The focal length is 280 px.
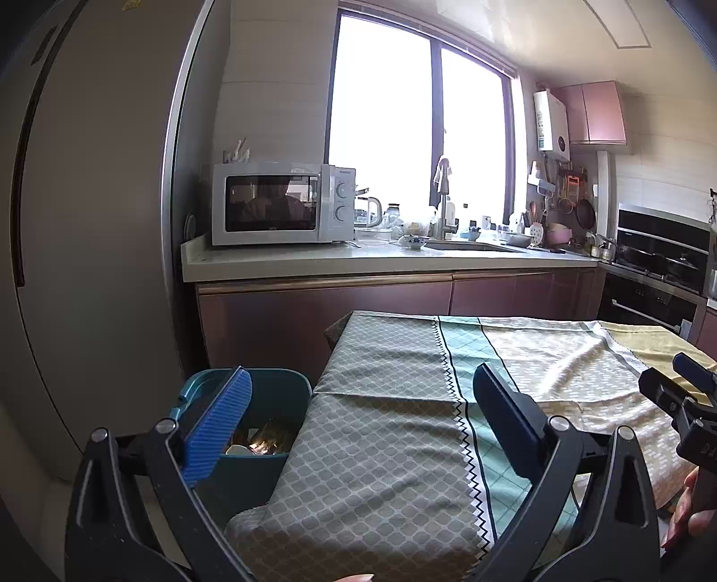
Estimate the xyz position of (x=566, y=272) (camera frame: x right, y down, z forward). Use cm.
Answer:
(106.3, -8.6, 114.1)

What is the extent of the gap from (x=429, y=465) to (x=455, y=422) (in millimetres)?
64

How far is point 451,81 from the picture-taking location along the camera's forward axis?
4.408ft

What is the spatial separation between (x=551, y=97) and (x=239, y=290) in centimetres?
240.7

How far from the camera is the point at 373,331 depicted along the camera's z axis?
453 millimetres

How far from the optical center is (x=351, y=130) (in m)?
1.23

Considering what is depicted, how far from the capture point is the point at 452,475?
182 mm

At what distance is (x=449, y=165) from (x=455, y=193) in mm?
366

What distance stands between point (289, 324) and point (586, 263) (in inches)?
64.36

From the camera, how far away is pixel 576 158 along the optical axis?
162.7 cm

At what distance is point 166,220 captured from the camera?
0.44m

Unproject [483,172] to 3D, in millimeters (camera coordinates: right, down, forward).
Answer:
(825, -795, 1620)

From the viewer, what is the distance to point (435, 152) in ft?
4.67

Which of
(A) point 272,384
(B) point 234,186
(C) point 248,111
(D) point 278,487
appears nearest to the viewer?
(D) point 278,487

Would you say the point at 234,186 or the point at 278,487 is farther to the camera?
the point at 234,186

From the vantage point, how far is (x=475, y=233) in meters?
1.44

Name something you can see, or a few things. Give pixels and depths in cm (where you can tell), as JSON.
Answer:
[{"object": "microwave", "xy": [278, 204], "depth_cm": 75.7}, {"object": "counter", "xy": [358, 259], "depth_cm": 67.9}, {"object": "teal trash bin", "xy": [273, 394], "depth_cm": 41.1}, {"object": "tall fridge", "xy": [90, 223]}]
